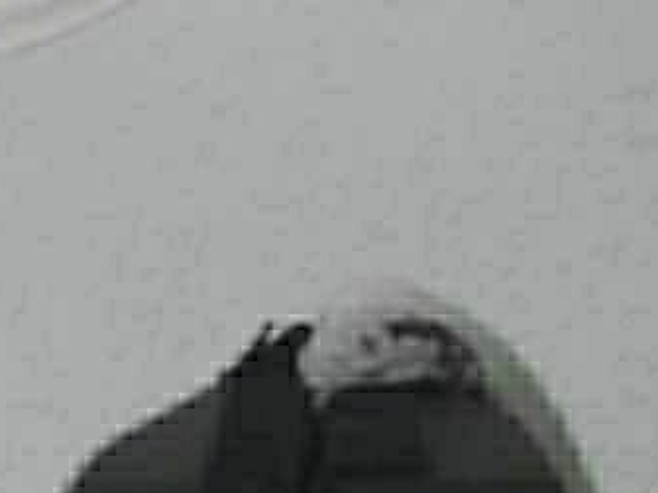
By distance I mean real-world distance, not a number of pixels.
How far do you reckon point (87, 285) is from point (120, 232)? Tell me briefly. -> Point (120, 232) lies at a distance from point (87, 285) of about 28mm.
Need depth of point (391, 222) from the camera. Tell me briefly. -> The camera sees point (391, 222) at a depth of 443mm.
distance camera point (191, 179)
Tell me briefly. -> In camera coordinates, point (191, 179) has a depth of 504mm.
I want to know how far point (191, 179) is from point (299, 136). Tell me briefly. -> The estimated distance from point (299, 136) to point (191, 179) is 46mm.
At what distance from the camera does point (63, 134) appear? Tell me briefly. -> In this image, the depth of point (63, 134) is roughly 565mm.
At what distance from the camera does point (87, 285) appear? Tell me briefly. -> The picture puts point (87, 285) at a depth of 476mm.
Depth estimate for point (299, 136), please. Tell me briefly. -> The camera is separated from point (299, 136) by 502mm.
